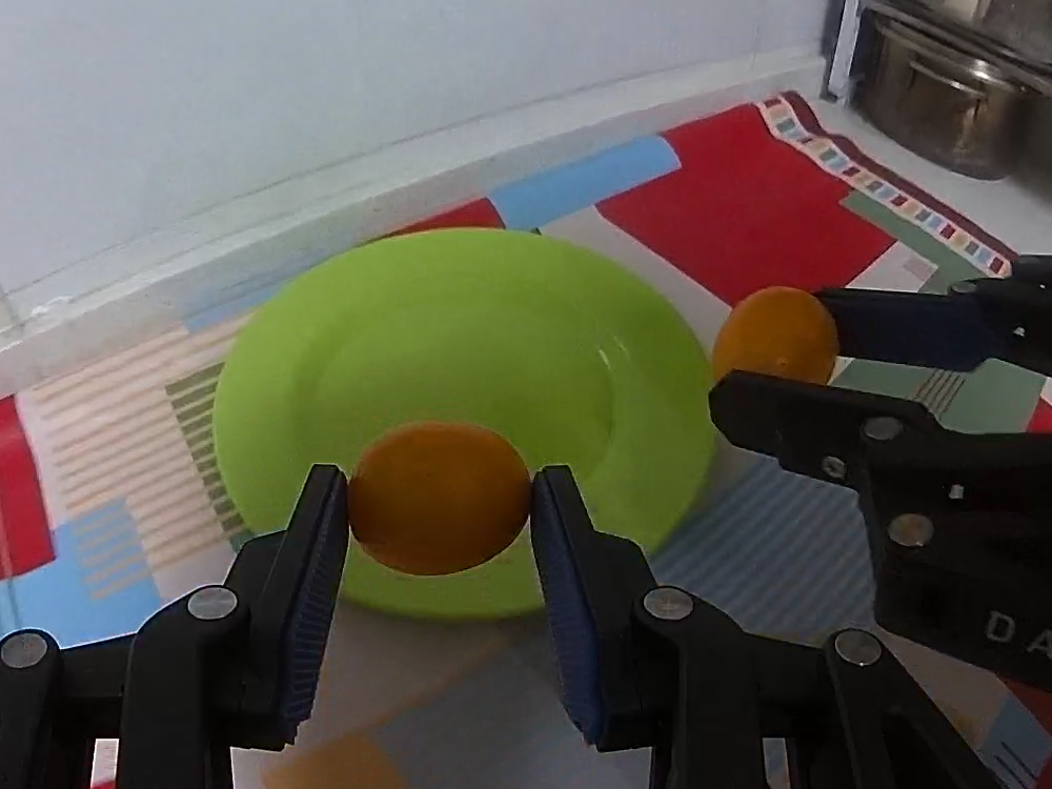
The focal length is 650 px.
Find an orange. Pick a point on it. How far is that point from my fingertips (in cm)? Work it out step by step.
Where the fingertips would meet: pixel (437, 486), depth: about 13.1 cm
Orange: pixel (440, 500), depth: about 11.0 cm
Forward = object depth - fingertip depth = 11.0 - 13.1 = -2.1 cm
Right of the fingertips: about 0.1 cm
Down from the fingertips: about -0.3 cm
Total distance = sqrt(forward^2 + right^2 + down^2) = sqrt((-2.1)^2 + 0.1^2 + (-0.3)^2) = 2.1 cm
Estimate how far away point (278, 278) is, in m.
0.340
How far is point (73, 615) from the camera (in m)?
0.212
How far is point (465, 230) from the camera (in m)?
0.357
